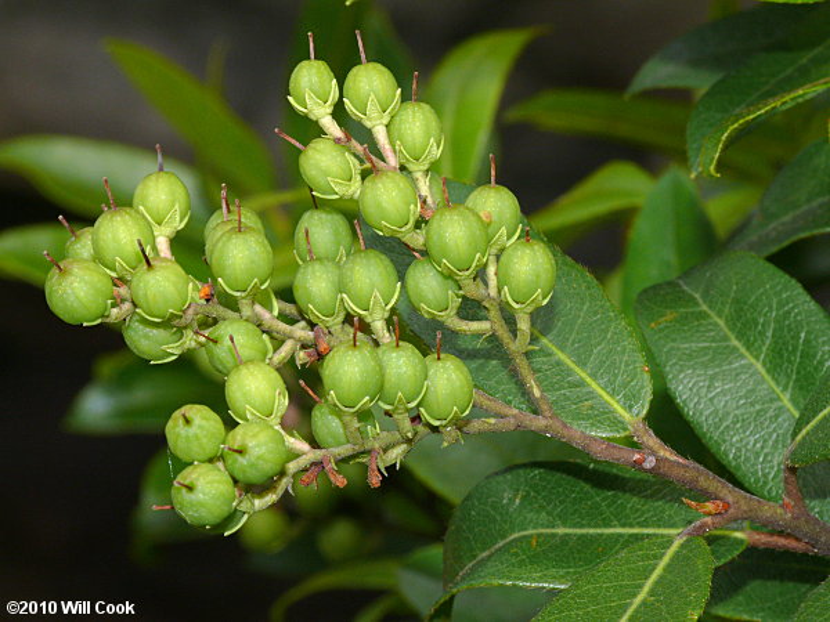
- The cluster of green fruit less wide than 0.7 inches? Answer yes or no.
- No.
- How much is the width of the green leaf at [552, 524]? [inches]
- 0.5 inches.
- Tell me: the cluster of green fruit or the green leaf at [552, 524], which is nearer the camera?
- The cluster of green fruit.
